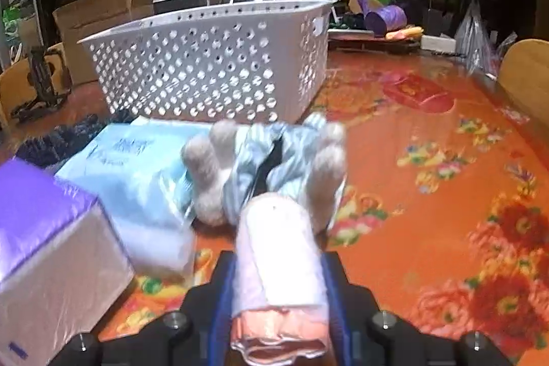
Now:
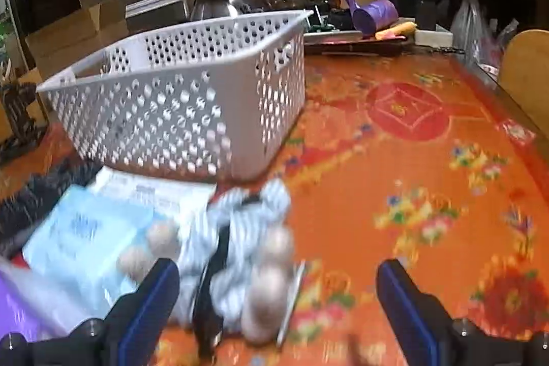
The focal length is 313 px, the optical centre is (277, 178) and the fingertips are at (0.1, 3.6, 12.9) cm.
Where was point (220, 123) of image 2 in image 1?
[268, 69]
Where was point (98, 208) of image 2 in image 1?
[145, 132]
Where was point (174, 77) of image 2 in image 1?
[231, 25]
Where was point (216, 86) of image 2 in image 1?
[269, 34]
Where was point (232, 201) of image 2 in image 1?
[278, 126]
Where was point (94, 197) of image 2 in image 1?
[139, 127]
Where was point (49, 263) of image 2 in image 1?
[89, 174]
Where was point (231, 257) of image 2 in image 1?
[286, 159]
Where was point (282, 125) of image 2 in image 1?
[312, 87]
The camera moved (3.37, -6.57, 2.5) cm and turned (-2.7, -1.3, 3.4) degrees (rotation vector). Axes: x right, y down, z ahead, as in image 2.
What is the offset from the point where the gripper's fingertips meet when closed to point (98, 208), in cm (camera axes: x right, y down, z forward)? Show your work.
In image 1: (145, 132)
Lens distortion: too large to triangulate
Estimated depth ~ 21.5 cm
Right of the camera ~ -14.0 cm
Down from the camera ~ 2.3 cm
From the fingertips = (right, down, depth) - fingertips = (-14.0, 2.3, 21.5) - (0.1, 3.6, 12.9) = (-14.1, -1.3, 8.6) cm
Between the fingers? no
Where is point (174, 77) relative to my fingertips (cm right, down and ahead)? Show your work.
In image 1: (231, 25)
Lens distortion: too large to triangulate
Estimated depth ~ 21.1 cm
Right of the camera ~ -7.5 cm
Down from the camera ~ -7.4 cm
From the fingertips = (right, down, depth) - fingertips = (-7.5, -7.4, 21.1) - (0.1, 3.6, 12.9) = (-7.6, -11.0, 8.2) cm
Between the fingers? no
